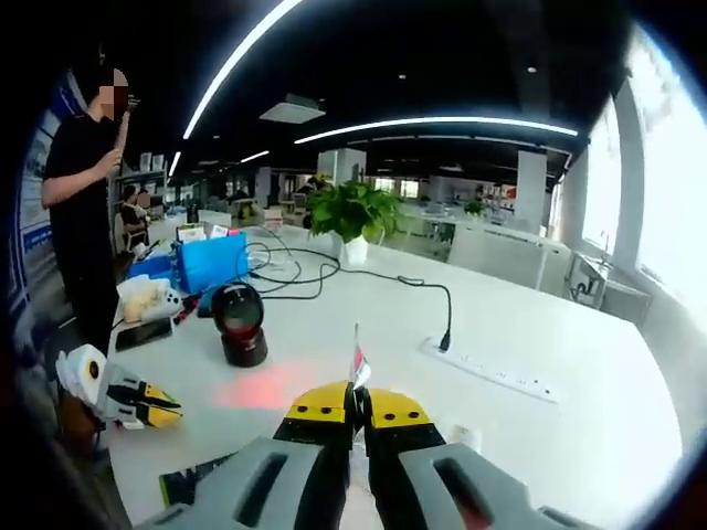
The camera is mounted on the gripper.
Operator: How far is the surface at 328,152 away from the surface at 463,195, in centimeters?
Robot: 340.0cm
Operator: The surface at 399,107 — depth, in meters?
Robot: 3.171m
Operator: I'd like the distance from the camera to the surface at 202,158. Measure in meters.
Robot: 4.534m
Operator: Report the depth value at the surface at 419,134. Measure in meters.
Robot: 4.388m
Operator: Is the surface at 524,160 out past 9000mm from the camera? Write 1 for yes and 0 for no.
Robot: 0
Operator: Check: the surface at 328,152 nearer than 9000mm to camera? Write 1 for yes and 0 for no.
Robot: 1
